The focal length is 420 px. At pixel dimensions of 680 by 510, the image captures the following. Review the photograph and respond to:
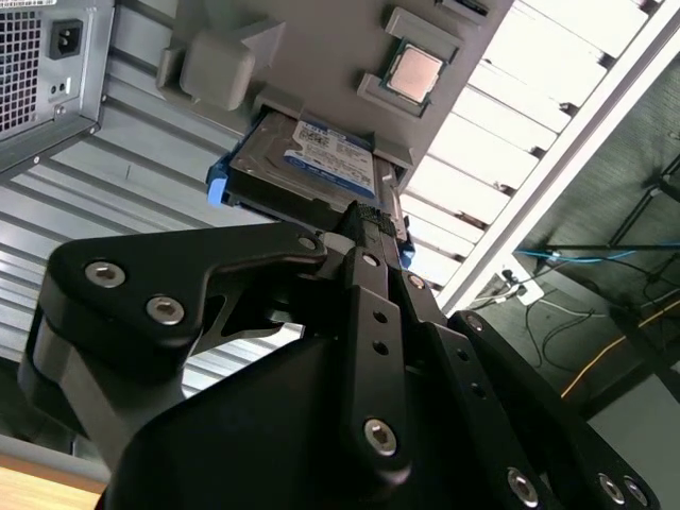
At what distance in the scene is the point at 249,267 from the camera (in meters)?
0.095

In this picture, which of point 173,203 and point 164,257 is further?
point 173,203

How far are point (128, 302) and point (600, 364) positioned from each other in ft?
6.249

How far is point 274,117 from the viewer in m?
0.296

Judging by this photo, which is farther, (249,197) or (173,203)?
(173,203)

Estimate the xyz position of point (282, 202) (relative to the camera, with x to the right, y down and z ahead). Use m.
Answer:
(-0.029, -0.026, 0.220)

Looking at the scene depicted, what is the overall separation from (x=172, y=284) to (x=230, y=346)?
44.2cm

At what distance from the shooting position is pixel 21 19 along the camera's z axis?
0.795 feet

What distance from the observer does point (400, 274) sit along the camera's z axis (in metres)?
0.127

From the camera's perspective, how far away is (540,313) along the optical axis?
4.885 feet

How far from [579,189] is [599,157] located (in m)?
0.103

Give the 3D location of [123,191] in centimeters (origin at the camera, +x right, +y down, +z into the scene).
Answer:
(-20.1, -5.8, 39.4)

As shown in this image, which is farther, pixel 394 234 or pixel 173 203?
pixel 173 203

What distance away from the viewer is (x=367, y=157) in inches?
12.18

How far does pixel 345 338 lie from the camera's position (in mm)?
85

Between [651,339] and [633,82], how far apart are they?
1.526 metres

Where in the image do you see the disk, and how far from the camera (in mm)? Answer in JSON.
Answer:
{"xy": [308, 159], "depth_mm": 257}

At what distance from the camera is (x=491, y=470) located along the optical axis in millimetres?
65
